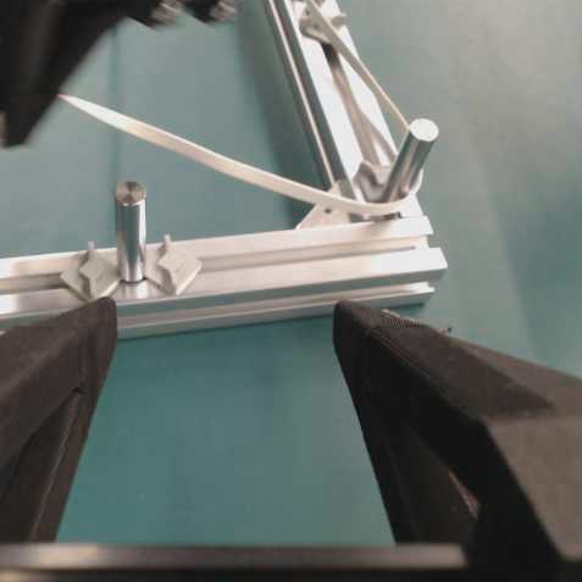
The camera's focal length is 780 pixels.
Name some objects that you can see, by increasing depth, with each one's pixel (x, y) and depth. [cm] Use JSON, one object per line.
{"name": "metal cylindrical peg", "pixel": [131, 198], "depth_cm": 28.6}
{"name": "metal cylindrical peg", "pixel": [422, 134], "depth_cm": 31.5}

